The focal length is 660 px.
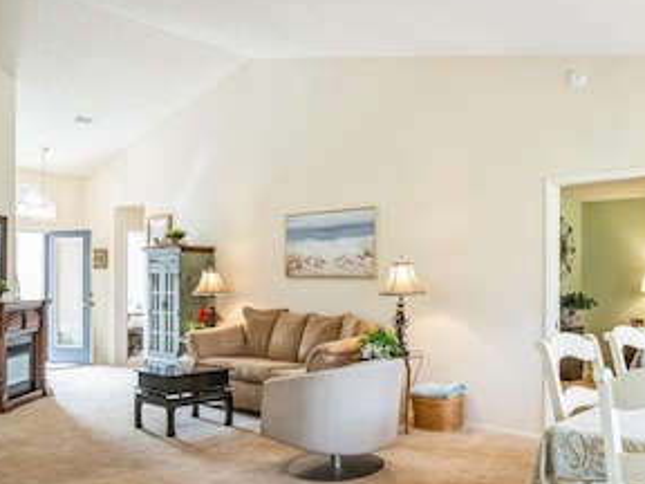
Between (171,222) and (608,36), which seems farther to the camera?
(171,222)

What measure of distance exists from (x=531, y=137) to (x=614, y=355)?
105 inches

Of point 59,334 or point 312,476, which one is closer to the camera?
point 312,476

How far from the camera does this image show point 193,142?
345 inches

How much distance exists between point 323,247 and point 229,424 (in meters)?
1.97

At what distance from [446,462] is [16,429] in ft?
12.3

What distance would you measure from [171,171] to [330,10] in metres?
4.85

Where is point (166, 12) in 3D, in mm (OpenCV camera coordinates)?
(-1183, -1826, 5804)

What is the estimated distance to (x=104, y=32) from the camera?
6.55 metres

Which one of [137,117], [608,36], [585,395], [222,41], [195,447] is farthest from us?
[137,117]

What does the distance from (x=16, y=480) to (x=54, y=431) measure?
1476 millimetres

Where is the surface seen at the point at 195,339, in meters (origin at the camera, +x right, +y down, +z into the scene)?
(-1.21, 0.99, 6.96)

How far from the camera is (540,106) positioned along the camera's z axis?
496 cm

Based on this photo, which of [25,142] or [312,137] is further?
[25,142]

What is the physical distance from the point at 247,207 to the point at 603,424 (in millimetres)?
6516

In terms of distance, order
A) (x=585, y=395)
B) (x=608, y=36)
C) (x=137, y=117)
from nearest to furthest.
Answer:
(x=585, y=395) → (x=608, y=36) → (x=137, y=117)

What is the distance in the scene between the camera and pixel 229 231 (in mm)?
8148

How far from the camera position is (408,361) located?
5.63 meters

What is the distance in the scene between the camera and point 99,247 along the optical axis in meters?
10.6

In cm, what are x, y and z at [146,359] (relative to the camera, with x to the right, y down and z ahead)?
(-210, 149, 873)

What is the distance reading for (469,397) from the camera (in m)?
5.34

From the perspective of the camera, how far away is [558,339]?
258 cm

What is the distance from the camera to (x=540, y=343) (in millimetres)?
2312
